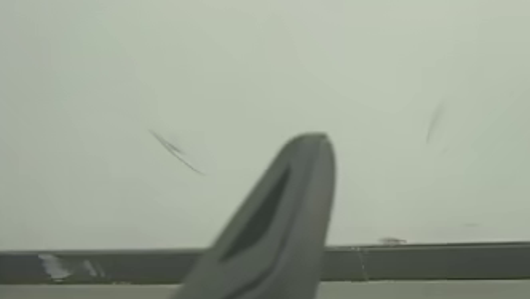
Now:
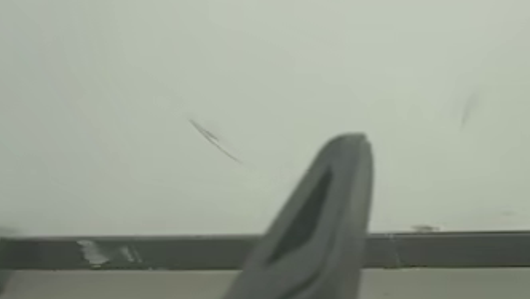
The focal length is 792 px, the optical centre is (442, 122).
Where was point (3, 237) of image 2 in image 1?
out of view
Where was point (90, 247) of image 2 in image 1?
[51, 261]
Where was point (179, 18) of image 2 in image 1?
[140, 30]
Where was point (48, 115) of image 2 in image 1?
[8, 128]
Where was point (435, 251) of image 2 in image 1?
[402, 264]
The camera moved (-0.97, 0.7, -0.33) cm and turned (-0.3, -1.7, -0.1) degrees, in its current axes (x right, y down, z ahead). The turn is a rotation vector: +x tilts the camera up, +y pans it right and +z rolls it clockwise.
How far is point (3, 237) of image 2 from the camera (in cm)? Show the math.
Match in image 1: out of view, so can't triangulate
Estimated depth ~ 88.7 cm
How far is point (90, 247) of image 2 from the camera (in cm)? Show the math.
Match in image 1: (51, 261)
Lens distortion: small
Corrected for the turn = (51, 261) rotated by (0.3, 1.7, 0.1) degrees = (80, 254)
Parallax in x = 80 - 90 = -10 px
Pixels from centre = 80 - 442 = -362 px
Depth = (focal length * move right - pixels from centre * move ahead) / parallax = (792 * (-0.97) - (-362) * (-0.33)) / (-10) = (-768.24 - 119.46) / (-10) = -887.7 / (-10) = 88.8 cm
